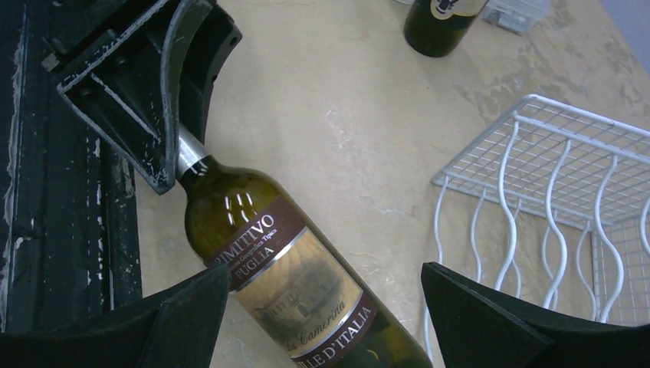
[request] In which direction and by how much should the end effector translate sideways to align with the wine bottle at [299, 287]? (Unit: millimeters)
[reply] From here, 17 mm left.
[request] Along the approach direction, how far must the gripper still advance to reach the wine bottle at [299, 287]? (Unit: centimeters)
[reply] 2.5 cm more.
